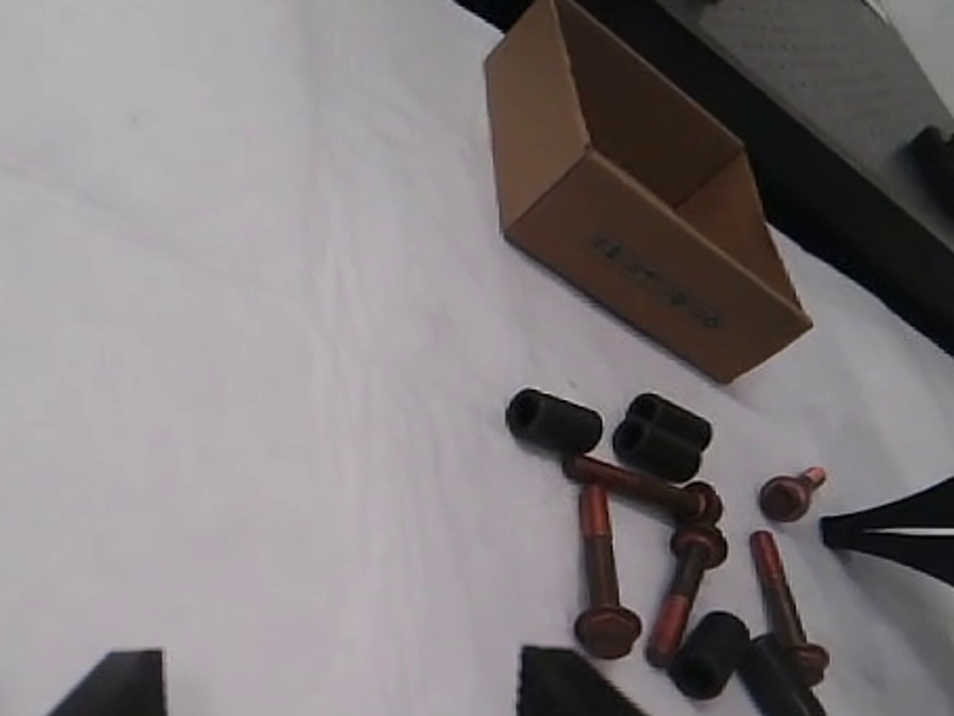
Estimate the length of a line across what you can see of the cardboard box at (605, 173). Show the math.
Real size ≈ 19.9 cm
Edge pixels: (487, 74), (797, 336)
Size in pixels = √((797 − 487)² + (336 − 74)²) = 406 px
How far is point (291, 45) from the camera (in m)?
0.43
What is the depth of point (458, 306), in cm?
40.1
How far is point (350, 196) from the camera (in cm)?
39.6
